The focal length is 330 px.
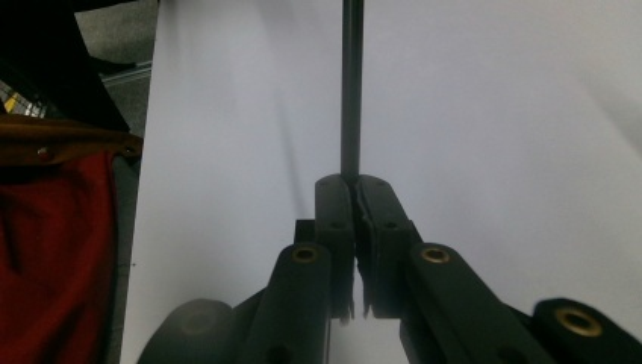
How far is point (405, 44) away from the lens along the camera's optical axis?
25.7 cm

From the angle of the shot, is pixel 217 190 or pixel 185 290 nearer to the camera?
pixel 185 290

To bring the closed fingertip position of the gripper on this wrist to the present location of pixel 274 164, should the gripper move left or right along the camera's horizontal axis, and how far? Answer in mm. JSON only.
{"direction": "left", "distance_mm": 38}

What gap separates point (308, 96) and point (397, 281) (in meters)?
0.189

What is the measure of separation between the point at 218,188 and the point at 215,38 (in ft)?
0.490

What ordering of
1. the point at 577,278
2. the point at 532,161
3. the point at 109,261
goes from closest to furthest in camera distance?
the point at 577,278
the point at 532,161
the point at 109,261

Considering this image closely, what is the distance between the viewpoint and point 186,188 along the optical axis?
0.215 metres

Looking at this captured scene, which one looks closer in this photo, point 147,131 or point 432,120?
point 432,120

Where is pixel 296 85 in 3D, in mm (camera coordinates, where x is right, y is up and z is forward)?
(-18, 73, 249)

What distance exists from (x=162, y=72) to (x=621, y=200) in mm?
327

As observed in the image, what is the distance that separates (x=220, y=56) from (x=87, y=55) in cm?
20.4

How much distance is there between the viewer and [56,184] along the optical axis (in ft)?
1.031

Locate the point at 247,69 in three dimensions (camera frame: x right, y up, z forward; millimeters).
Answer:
(-57, 90, 262)

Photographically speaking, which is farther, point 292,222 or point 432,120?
point 432,120

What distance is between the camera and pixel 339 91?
0.241m

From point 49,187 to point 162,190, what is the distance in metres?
0.179

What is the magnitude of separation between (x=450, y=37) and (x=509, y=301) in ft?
0.640

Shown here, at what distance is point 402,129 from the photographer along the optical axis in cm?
21.9

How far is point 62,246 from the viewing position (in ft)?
0.857

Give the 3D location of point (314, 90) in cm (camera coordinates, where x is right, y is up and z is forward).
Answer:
(-0.4, 6.8, 24.4)

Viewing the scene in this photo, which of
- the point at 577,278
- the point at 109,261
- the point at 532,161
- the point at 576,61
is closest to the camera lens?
the point at 577,278

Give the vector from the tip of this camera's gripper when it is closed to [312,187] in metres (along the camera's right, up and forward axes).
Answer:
(-0.013, 0.005, 0.094)

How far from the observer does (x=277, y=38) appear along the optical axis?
10.85 inches

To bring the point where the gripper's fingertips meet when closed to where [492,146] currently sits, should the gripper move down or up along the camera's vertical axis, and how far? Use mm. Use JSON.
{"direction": "up", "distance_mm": 30}

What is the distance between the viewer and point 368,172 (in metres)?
0.208

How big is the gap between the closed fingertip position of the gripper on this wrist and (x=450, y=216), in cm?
10.1

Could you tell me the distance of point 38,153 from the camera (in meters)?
0.330
